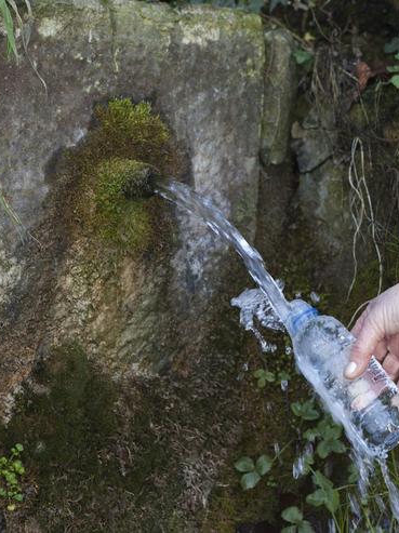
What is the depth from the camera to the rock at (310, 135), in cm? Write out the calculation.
Edges: (312, 106), (312, 171)
Real size across the line of sight ≈ 22.6 cm
Size in pixels = 171 − 106 = 65 px
Focal length ≈ 790 px
Distance from the camera = focal length × real size / size in pixels = 790 × 22.6 / 65 = 274.7 cm
